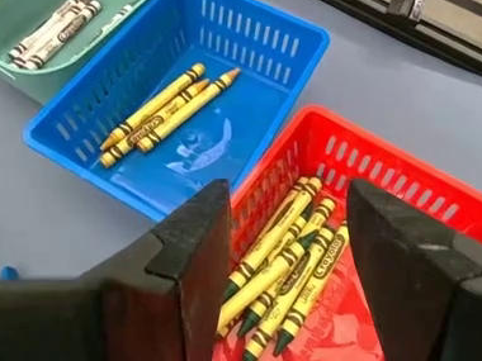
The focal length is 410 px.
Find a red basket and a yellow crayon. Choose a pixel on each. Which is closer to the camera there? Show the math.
Red basket: at (324, 147), depth ≈ 23.5 cm
Yellow crayon: at (185, 80), depth ≈ 28.8 cm
Compare the depths: 23.5 < 28.8
Closer: red basket
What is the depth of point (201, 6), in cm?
28.6
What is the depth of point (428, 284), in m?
0.07
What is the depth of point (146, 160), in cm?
26.3
